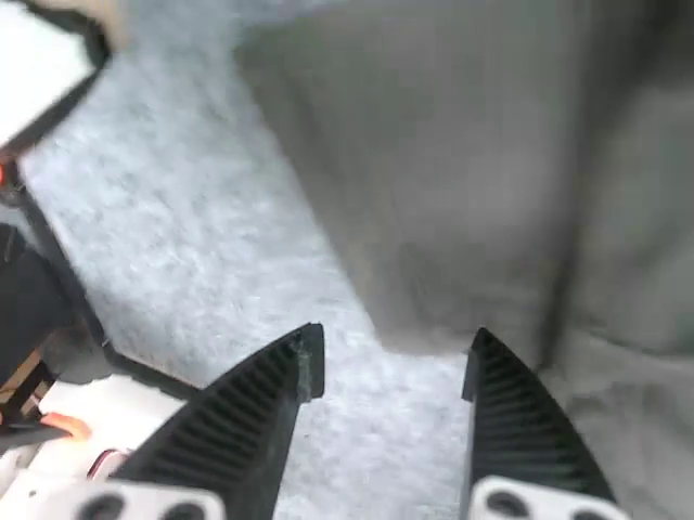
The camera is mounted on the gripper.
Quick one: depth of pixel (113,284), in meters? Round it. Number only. 0.20
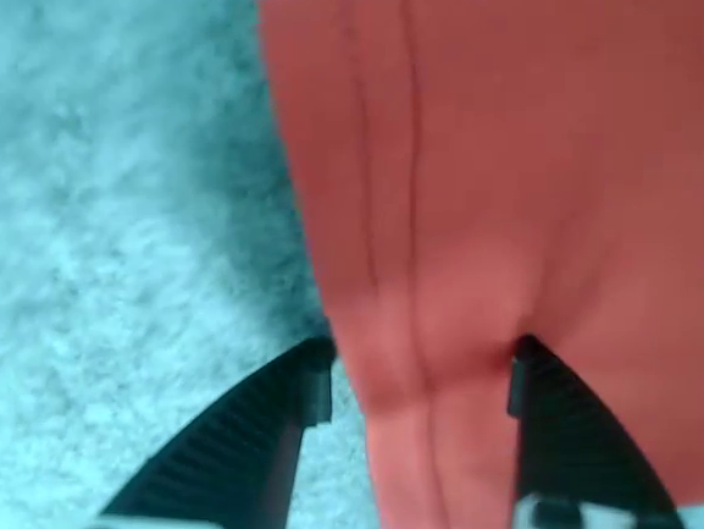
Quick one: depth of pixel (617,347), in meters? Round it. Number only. 0.14
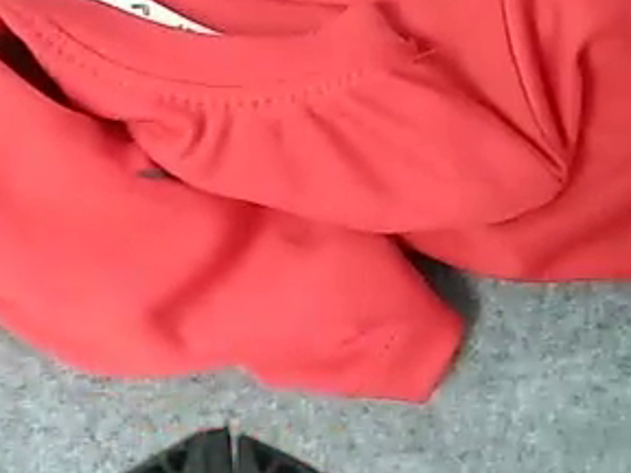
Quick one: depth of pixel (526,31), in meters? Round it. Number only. 0.24
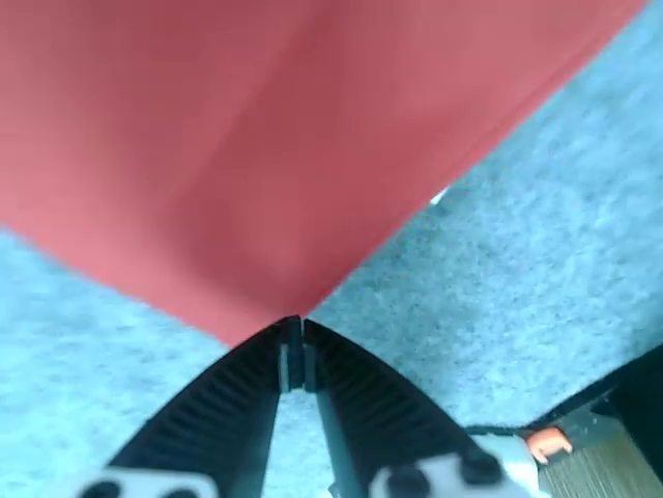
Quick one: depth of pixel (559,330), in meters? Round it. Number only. 0.20
